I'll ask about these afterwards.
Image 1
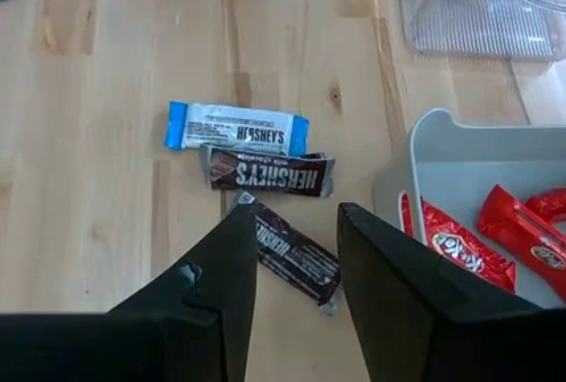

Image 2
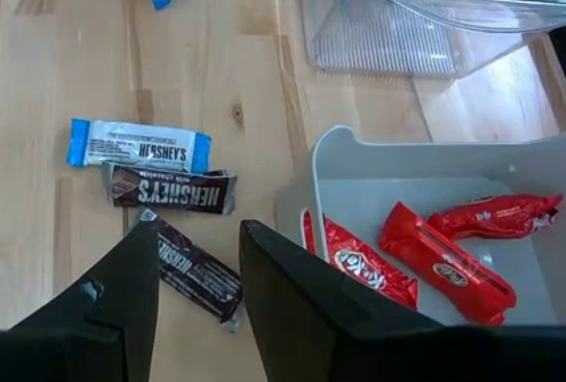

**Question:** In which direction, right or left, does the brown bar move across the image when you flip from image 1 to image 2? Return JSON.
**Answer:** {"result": "left"}

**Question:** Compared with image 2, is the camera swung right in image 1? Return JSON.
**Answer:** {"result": "no"}

